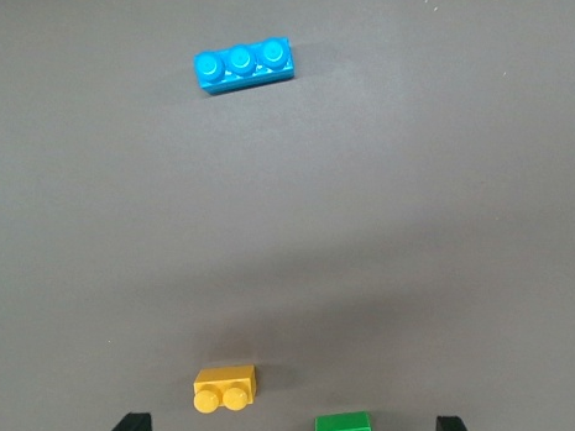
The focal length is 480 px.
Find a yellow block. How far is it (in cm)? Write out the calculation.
Pixel: (219, 387)
Opposite edges: (194, 391), (256, 387)
Span in pixels = √((256 − 194)² + (391 − 387)²) = 62 px
True span ≈ 6.6 cm
Distance from the camera = focal length × true span ÷ span in pixels = 480 × 6.6 ÷ 62 = 51.1 cm
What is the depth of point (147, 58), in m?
0.499
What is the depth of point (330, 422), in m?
0.562
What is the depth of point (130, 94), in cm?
50.5
